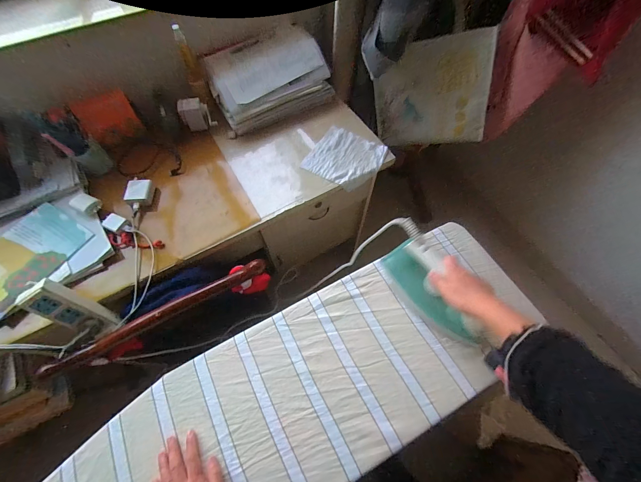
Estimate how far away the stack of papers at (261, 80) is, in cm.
76.8
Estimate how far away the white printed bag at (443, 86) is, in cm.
84.3
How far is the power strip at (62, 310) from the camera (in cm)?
51.7
